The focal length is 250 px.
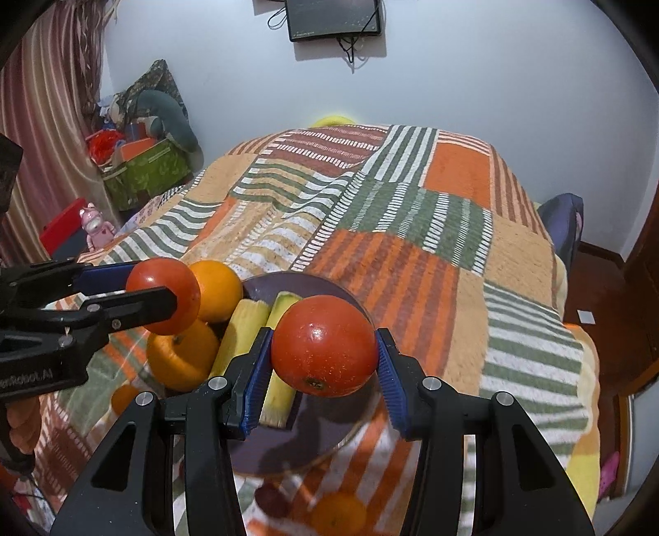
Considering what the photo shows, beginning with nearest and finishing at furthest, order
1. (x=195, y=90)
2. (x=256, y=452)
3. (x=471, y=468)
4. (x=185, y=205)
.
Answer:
(x=471, y=468)
(x=256, y=452)
(x=185, y=205)
(x=195, y=90)

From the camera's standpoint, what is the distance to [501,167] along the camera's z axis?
381 millimetres

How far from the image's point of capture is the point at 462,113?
84.3cm

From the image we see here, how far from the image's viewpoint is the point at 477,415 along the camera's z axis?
61 millimetres

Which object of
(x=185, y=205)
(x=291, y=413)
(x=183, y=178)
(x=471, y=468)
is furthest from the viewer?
(x=183, y=178)

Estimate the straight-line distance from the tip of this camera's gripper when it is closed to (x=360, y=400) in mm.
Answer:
64

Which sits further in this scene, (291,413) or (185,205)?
(185,205)

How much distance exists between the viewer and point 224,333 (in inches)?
7.87

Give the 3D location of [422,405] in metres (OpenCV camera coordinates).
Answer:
(0.032, 0.042, 0.069)

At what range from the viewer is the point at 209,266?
8.75 inches

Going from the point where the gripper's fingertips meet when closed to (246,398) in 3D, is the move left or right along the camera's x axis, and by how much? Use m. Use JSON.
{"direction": "left", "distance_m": 0.026}

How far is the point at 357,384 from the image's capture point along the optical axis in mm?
98

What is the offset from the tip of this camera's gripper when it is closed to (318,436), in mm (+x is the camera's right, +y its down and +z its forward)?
(-4, 74, 19)

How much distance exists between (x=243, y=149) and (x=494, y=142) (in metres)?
1.12

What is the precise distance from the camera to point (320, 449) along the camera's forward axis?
5.45 inches

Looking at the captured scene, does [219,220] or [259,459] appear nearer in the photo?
[259,459]

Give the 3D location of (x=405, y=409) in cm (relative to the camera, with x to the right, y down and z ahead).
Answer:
(2.6, 4.2, 6.8)

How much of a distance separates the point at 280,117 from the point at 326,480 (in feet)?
4.50

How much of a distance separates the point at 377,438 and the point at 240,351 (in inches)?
4.76

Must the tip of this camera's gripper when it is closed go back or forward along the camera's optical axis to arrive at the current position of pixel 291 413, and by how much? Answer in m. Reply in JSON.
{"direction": "forward", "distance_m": 0.040}

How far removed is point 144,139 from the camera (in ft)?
3.43

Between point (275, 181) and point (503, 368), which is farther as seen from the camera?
point (275, 181)

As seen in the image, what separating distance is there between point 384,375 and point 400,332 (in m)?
0.13

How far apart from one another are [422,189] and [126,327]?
1.257ft

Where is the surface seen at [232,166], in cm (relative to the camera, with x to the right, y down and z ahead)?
(-17.4, -20.6, 44.1)

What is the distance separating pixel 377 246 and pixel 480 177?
0.867 feet

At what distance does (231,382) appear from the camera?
0.08 meters
